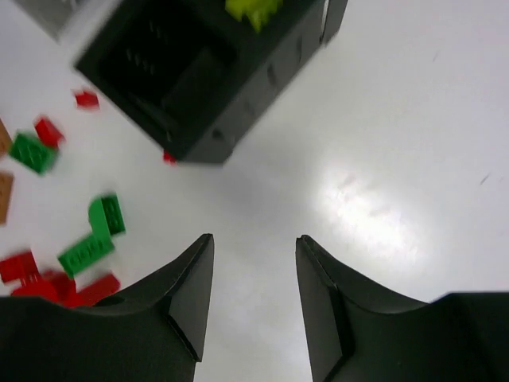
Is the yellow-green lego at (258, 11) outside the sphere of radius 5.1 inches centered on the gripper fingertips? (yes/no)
yes
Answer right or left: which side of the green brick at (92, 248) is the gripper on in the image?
right
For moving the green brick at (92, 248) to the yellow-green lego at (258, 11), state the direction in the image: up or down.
up
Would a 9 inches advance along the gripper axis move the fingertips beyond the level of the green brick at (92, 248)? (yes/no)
yes
